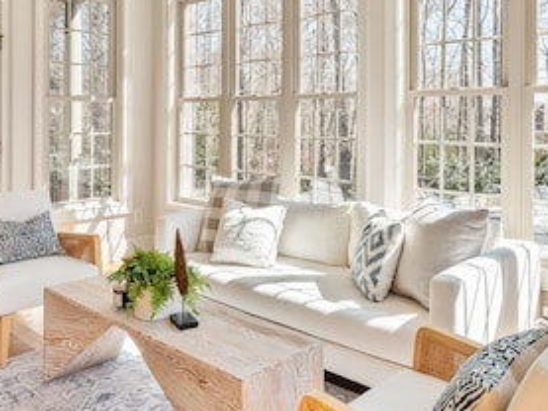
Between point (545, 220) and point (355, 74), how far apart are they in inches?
60.4

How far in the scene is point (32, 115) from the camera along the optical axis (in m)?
4.69

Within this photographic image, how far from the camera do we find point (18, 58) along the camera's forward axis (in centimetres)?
456

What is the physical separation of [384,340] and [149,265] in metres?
1.04

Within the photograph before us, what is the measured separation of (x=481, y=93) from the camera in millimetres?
3221

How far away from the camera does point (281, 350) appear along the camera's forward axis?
2.20 metres

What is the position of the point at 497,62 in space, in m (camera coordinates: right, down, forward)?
(1.24, -0.80, 3.17)

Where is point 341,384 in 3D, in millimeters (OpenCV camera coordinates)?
(325, 827, 2930)

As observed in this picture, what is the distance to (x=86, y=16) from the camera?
503 centimetres

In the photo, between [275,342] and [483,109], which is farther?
[483,109]

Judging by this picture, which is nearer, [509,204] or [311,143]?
[509,204]

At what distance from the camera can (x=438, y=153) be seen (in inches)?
137

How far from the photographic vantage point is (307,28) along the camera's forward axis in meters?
4.19

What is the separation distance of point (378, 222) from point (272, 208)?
2.69 feet

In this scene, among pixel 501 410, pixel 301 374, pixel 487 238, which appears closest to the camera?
pixel 501 410

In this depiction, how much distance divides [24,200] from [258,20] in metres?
2.13

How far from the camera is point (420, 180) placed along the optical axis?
11.8ft

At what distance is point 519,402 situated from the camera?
1232 millimetres

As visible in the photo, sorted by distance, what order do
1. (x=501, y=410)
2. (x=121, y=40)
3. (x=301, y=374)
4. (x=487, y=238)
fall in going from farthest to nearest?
1. (x=121, y=40)
2. (x=487, y=238)
3. (x=301, y=374)
4. (x=501, y=410)

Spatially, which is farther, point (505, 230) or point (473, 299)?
point (505, 230)

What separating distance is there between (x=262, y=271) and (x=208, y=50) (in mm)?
2380

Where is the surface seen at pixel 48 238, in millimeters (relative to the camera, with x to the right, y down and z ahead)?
(-1352, 176, 3731)

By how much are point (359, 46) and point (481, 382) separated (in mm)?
2720
